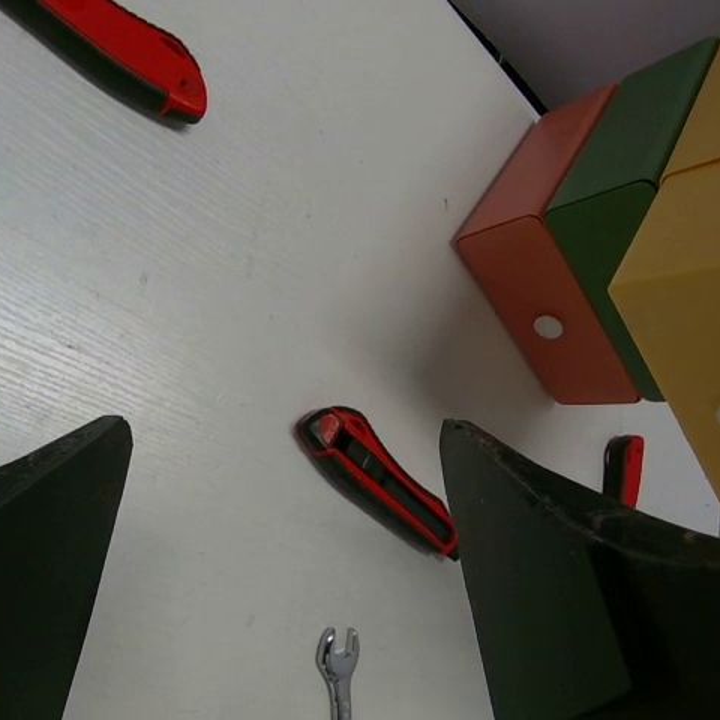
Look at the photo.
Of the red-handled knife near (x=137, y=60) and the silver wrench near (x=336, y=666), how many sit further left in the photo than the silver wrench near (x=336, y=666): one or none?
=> one
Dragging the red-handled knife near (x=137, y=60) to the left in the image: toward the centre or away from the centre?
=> away from the centre
